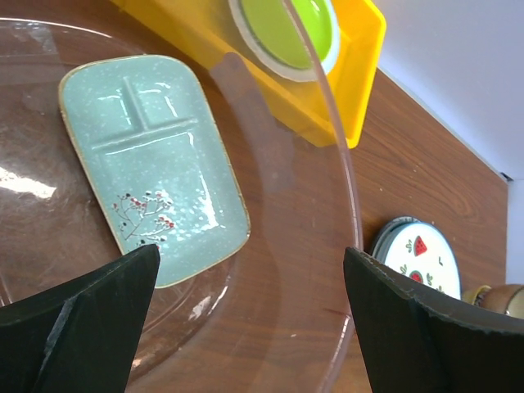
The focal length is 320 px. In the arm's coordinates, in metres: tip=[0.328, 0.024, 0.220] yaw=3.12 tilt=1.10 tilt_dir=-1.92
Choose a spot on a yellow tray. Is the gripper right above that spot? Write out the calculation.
Yellow tray: pixel (199, 26)
Where the gripper would land: (145, 250)
Offset right in the image ≈ 0.020 m
Offset up in the image ≈ 0.215 m
Image right, in the arm's axes = (cos(yaw), sin(yaw)) = (cos(3.12), sin(3.12)) = (-1.000, 0.022)
Image up, in the arm's axes = (-sin(yaw), cos(yaw)) = (-0.022, -1.000)
Move = offset right * image right + offset up * image up = 0.020 * (-1.000, 0.022) + 0.215 * (-0.022, -1.000) = (-0.025, -0.215) m
Goal = tip + move = (0.328, 0.024) + (-0.025, -0.215) = (0.303, -0.191) m
Length of the move = sqrt((-0.025)^2 + (-0.215)^2) = 0.216 m
Lined up (within 0.02 m)? 0.216 >= 0.02, so no
